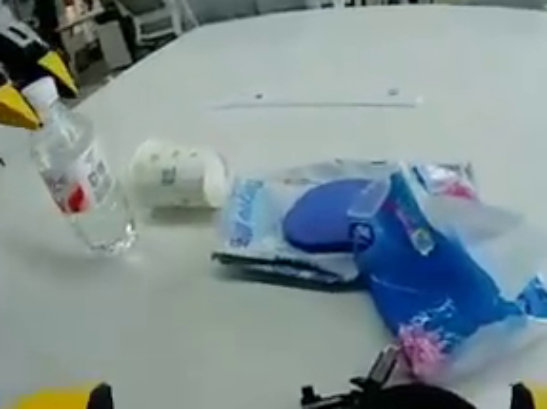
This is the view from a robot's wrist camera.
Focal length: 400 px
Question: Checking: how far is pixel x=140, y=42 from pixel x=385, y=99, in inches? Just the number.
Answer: 114.9

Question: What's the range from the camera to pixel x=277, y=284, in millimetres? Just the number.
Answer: 315

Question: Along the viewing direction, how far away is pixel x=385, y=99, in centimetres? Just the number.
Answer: 51.9

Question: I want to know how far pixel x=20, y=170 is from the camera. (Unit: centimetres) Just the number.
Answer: 66.4

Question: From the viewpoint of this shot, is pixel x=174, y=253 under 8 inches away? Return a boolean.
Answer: false

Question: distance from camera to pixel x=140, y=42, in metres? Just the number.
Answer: 2.908

